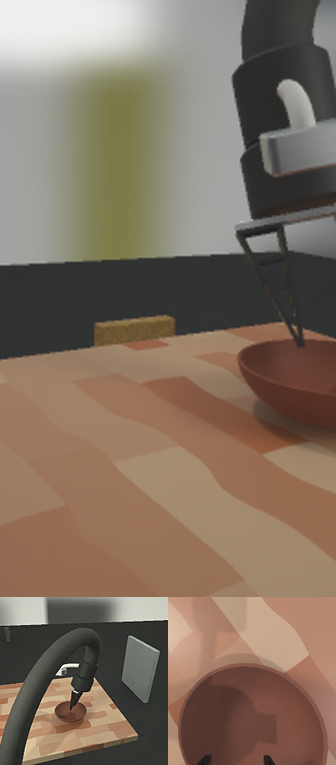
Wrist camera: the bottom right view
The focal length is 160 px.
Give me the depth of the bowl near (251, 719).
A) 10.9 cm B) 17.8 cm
B) 17.8 cm
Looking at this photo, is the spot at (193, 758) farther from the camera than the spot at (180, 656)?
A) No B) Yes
A) No
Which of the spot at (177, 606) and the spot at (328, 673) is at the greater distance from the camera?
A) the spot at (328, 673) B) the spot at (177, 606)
B) the spot at (177, 606)
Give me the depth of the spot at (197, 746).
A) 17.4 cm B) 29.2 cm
A) 17.4 cm
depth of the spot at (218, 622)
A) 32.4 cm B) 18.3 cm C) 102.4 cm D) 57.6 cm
B) 18.3 cm
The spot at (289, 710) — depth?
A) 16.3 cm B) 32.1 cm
A) 16.3 cm
